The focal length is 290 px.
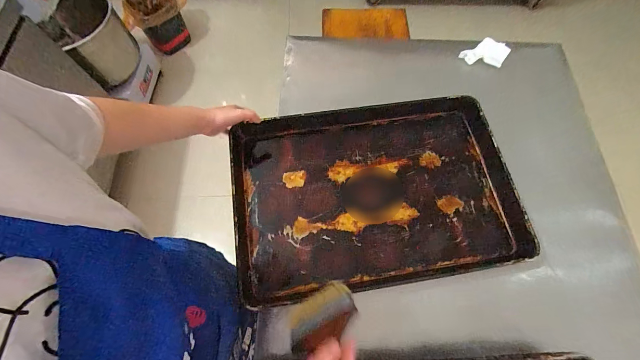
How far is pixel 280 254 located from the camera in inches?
23.92

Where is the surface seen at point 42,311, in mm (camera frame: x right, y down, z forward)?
(-175, 83, 183)

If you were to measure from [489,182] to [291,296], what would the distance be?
520 millimetres

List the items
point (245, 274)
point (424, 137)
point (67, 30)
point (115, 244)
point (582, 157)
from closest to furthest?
point (115, 244), point (245, 274), point (424, 137), point (582, 157), point (67, 30)

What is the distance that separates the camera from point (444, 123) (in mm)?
729

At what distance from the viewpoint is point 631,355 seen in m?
0.557

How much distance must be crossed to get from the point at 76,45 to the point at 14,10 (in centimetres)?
49.1

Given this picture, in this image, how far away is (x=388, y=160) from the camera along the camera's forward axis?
692mm

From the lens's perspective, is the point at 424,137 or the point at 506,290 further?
the point at 424,137

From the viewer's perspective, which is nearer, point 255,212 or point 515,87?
point 255,212

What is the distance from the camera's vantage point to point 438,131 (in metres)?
0.717

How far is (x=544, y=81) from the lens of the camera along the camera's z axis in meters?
0.875

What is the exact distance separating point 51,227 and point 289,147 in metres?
0.540

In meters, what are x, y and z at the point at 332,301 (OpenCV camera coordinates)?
(0.019, 0.182, 0.434)

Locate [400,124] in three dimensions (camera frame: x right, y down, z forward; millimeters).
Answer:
(201, -139, 722)

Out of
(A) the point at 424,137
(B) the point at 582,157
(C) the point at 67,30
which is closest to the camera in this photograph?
(A) the point at 424,137

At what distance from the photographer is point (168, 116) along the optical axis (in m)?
0.505

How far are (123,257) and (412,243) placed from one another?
52.8 cm

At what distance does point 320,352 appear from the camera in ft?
1.106

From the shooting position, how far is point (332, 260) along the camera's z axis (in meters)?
0.613

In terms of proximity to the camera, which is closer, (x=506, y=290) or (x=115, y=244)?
(x=115, y=244)

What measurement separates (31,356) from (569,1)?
2809 mm

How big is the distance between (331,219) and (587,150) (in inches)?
29.61
